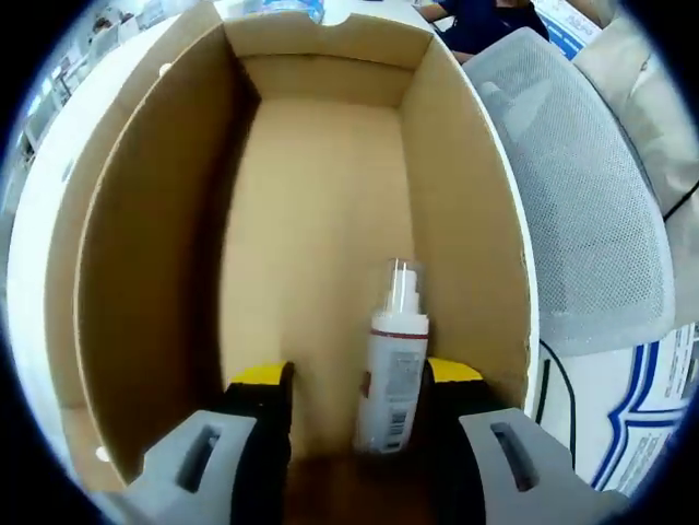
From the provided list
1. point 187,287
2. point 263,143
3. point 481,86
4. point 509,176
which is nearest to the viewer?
point 509,176

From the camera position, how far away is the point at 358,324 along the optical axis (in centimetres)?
13.4

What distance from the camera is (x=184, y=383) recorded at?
8.6 cm

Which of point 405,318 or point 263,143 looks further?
point 263,143

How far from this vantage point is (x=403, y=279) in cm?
12.2

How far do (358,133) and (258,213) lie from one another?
0.333ft

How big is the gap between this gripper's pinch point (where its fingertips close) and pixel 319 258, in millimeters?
57

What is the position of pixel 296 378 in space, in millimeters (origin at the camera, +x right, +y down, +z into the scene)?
(-36, 70, 120)

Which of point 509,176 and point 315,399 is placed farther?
point 315,399

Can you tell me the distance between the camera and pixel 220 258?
0.125 meters

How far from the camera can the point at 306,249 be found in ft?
0.449

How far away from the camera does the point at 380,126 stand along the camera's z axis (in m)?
0.173

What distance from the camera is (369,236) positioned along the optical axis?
14.8 cm

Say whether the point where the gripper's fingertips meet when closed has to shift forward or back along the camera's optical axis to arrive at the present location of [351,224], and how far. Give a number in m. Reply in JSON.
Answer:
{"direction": "forward", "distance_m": 0.022}

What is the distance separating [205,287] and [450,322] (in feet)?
0.460

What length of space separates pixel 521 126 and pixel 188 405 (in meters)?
0.423

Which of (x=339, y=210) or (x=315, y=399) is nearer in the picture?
(x=315, y=399)

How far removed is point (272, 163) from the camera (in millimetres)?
145

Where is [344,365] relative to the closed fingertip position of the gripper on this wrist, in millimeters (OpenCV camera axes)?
(-5, 12, 2)

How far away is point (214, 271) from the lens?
0.122m

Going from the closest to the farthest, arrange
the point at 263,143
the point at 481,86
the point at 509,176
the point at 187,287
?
the point at 509,176
the point at 187,287
the point at 263,143
the point at 481,86

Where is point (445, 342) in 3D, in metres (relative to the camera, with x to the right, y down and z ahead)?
(0.046, 0.044, 0.111)

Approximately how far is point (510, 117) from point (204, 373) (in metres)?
0.417

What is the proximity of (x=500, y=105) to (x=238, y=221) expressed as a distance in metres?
0.353

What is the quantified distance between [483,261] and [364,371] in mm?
92

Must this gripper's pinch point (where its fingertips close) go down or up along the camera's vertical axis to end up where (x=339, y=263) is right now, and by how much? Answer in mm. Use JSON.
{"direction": "up", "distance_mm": 49}

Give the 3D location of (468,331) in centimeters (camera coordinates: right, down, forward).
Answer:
(5.0, 3.3, 9.3)
